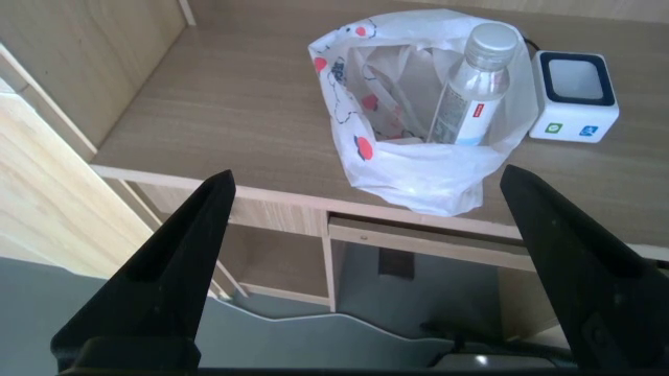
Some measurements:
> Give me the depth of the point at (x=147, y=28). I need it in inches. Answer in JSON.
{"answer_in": 21.0}
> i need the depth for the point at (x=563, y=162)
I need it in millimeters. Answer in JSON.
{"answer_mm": 466}
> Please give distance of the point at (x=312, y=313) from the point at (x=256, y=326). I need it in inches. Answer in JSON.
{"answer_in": 6.6}
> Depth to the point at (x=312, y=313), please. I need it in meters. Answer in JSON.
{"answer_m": 1.048}
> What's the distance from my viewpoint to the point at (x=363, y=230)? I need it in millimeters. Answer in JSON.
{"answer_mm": 521}
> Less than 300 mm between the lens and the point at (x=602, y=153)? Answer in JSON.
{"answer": false}
